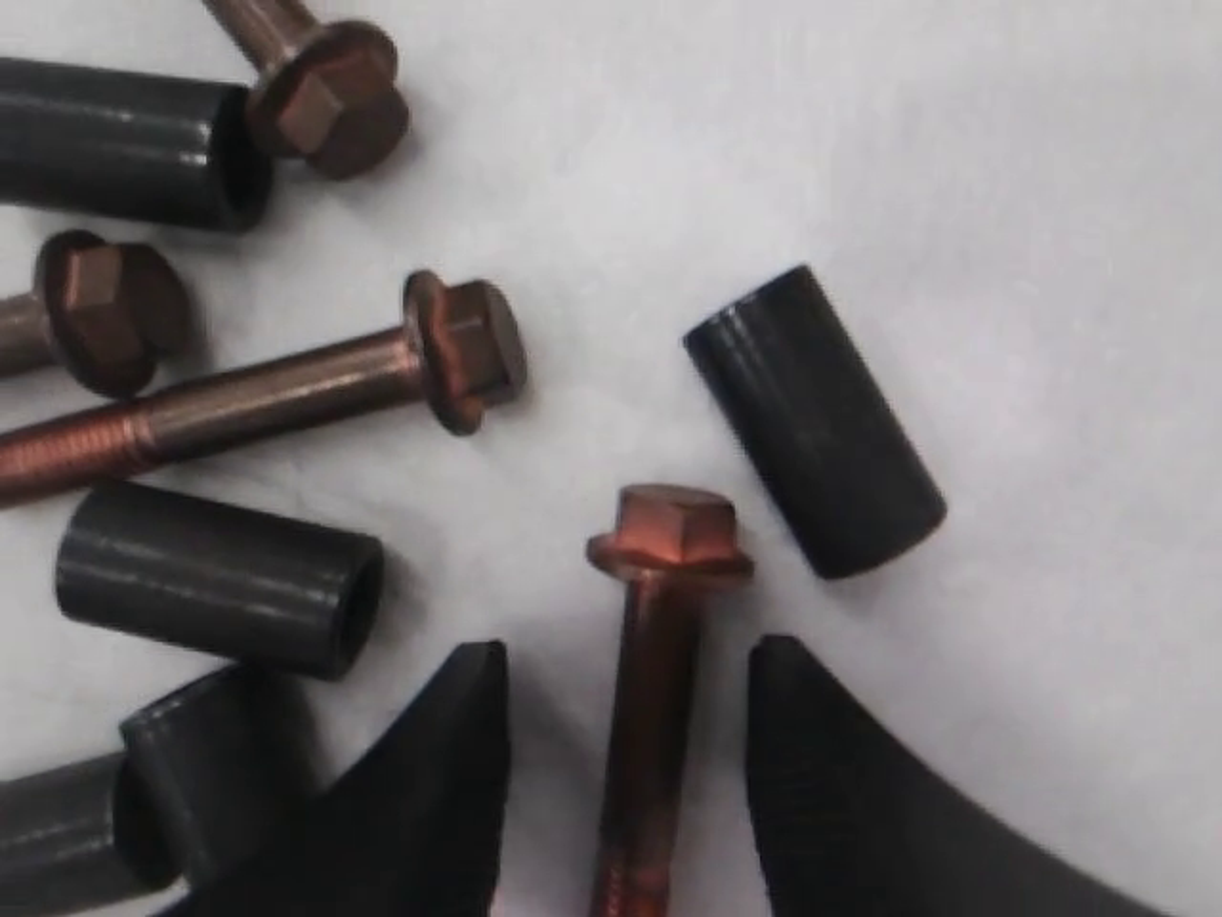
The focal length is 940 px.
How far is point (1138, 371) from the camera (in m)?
0.12
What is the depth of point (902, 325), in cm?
12.3
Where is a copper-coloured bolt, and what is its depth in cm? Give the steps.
Pixel: (329, 106)
Opposite edges: (250, 99), (394, 47)
Apparent size = √((394 − 250)² + (99 − 47)²) = 153 px
Actual size ≈ 1.8 cm
Distance from the camera = focal length × actual size ÷ apparent size = 940 × 1.8 ÷ 153 = 11.1 cm
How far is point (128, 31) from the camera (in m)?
0.12
